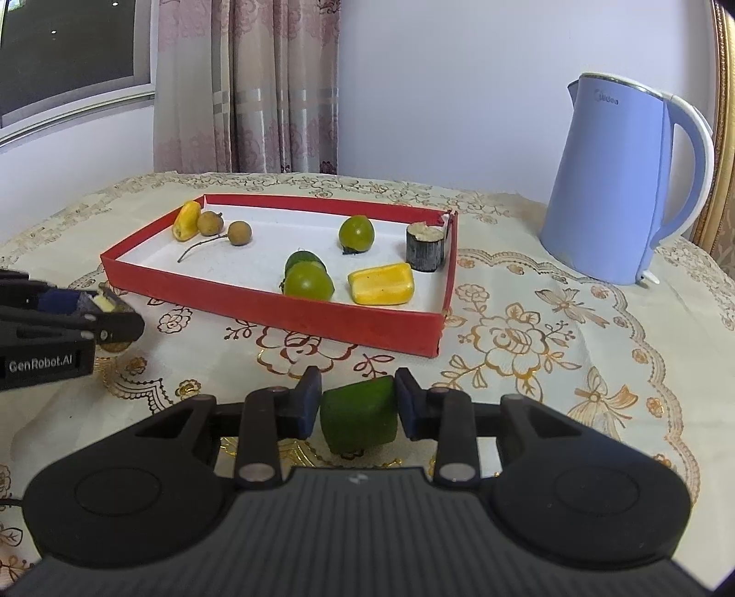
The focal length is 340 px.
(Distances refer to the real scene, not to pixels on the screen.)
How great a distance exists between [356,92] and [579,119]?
105.2 cm

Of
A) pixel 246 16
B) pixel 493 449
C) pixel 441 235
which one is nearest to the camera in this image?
pixel 493 449

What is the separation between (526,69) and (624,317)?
88.4cm

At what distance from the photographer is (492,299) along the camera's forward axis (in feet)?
0.91

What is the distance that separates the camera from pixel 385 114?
1.13m

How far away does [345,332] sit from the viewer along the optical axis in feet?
0.72

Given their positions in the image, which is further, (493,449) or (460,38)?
(460,38)

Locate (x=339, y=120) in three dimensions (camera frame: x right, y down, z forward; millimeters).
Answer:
(-71, -677, 1242)

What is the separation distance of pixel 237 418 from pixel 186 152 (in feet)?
3.11

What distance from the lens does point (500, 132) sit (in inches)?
36.48

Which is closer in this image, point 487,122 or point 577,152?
point 577,152

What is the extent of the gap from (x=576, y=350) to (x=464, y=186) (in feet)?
3.19

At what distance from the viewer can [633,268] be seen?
299mm

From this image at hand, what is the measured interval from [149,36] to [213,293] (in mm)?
1076

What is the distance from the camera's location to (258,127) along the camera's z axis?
0.87 metres

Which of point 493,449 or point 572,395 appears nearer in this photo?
point 493,449

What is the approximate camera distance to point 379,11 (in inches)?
36.40

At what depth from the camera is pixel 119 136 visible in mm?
791

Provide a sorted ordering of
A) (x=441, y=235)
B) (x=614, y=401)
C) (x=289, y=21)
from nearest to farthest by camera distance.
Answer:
1. (x=614, y=401)
2. (x=441, y=235)
3. (x=289, y=21)

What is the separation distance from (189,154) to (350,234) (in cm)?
74.8

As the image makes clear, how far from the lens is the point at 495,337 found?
0.23 metres

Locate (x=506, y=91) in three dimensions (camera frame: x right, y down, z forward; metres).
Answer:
(0.454, -0.608, 0.846)

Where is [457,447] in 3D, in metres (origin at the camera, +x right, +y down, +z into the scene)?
(0.021, 0.034, 0.066)
